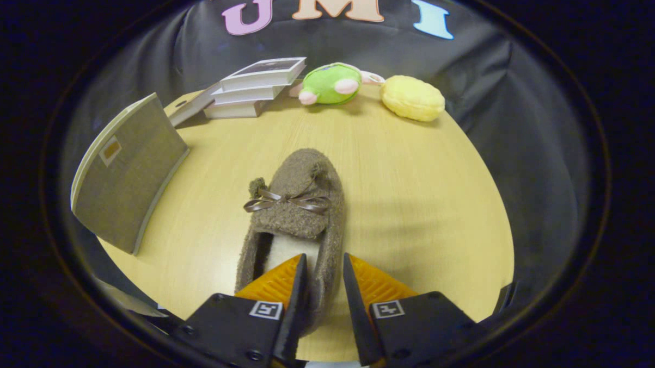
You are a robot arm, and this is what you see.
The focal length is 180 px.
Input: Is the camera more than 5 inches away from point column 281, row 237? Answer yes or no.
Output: yes
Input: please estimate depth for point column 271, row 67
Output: 13.3 inches
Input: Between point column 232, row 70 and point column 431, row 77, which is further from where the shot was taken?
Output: point column 232, row 70
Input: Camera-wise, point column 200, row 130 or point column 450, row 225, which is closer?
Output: point column 450, row 225
